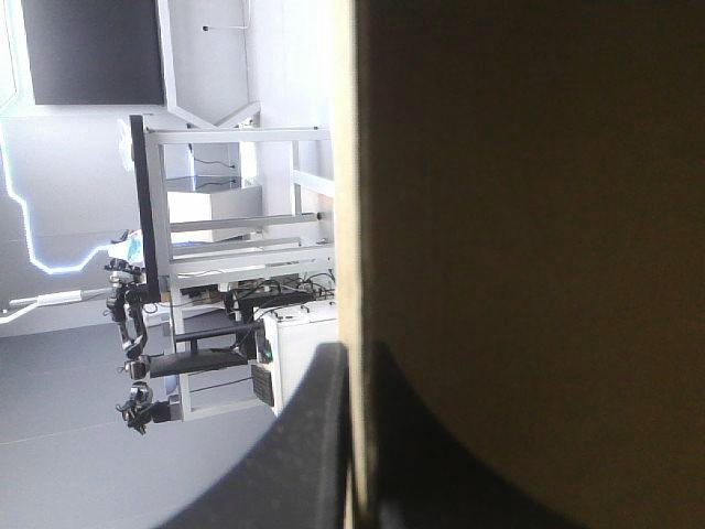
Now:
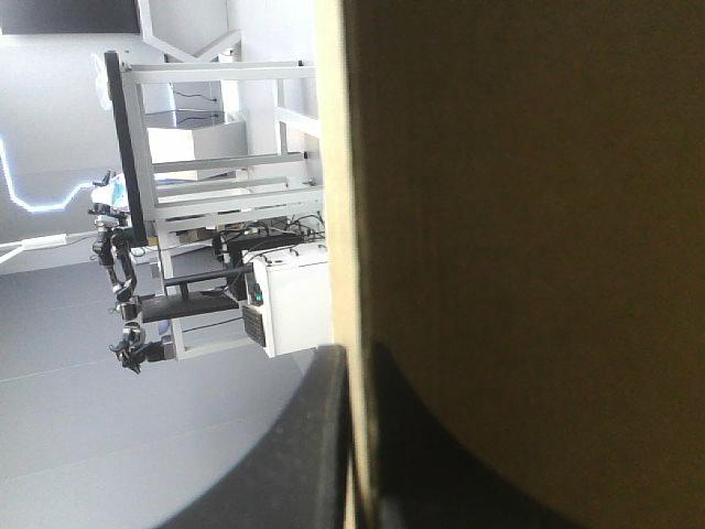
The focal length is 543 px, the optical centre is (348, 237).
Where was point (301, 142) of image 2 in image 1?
[315, 204]
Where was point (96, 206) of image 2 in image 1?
[112, 262]
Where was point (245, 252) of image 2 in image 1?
[256, 309]
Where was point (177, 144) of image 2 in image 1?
[195, 208]
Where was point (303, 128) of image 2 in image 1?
[317, 189]
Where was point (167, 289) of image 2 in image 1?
[177, 345]
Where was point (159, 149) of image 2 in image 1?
[176, 212]
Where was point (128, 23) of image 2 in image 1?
[154, 95]
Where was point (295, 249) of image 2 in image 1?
[306, 306]
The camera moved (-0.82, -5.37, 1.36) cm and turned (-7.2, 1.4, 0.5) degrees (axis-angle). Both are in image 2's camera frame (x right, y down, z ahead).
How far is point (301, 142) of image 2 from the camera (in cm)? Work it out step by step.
Match in image 1: (315, 204)
Lens distortion: small
Without the rotation = (315, 204) rotated by (7.2, -1.4, -0.5) degrees = (300, 135)
Disparity in y = 135 - 142 = -7 px, too small to triangulate
Depth by eye ~ 350.4 cm
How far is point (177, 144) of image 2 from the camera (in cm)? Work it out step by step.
Match in image 1: (195, 208)
Lens distortion: small
Without the rotation = (195, 208) rotated by (7.2, -1.4, -0.5) degrees = (178, 140)
Disparity in y = 140 - 144 = -4 px, too small to triangulate
Depth by eye ~ 503.1 cm
